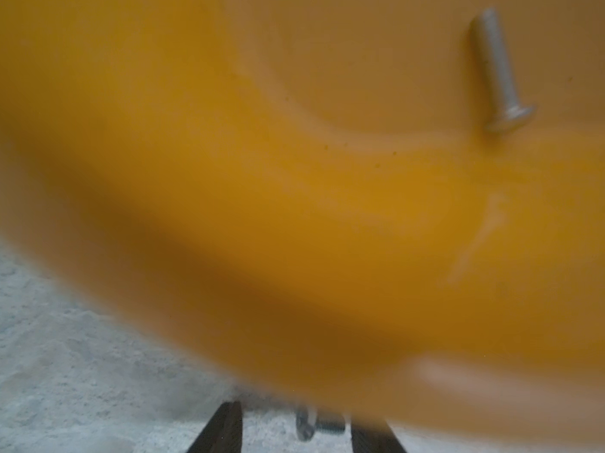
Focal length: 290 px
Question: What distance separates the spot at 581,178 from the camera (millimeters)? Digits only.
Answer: 71

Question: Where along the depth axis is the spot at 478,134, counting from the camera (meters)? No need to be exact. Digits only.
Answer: 0.07

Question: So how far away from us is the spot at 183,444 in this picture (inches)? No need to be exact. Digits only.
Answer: 4

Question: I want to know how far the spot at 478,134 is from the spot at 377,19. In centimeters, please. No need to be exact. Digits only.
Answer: 3

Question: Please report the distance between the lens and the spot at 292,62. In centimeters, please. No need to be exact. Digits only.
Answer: 7

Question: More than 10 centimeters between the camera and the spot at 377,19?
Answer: No

